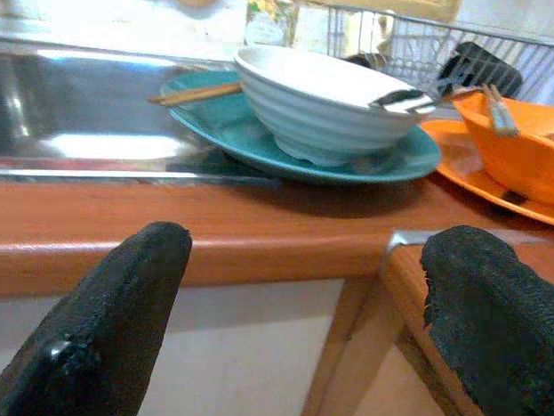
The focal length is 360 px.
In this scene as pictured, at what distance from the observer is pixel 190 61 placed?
588 mm

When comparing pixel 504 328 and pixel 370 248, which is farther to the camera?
pixel 370 248

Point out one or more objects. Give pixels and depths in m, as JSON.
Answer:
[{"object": "teal plate", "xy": [261, 139], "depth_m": 0.296}]

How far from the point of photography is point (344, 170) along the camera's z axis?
26.8 centimetres

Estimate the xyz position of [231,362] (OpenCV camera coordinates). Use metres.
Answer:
(-0.036, 0.124, 0.286)

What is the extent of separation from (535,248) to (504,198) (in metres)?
0.06

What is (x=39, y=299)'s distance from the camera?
18.8 cm

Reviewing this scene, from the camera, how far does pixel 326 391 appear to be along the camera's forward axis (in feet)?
1.16

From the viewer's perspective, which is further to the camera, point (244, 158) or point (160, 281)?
point (244, 158)

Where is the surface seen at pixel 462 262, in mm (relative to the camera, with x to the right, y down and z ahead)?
(43, 12, 82)

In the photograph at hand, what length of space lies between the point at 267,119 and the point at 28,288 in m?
0.17

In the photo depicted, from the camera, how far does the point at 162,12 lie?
2.011ft

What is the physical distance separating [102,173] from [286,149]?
0.429 ft

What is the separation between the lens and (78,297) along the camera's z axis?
2.48 inches

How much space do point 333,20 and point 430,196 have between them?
20.45 inches

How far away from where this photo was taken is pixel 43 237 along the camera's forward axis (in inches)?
6.99

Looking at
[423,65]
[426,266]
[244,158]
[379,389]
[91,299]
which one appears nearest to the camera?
[91,299]

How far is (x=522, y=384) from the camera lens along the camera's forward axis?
0.207 ft
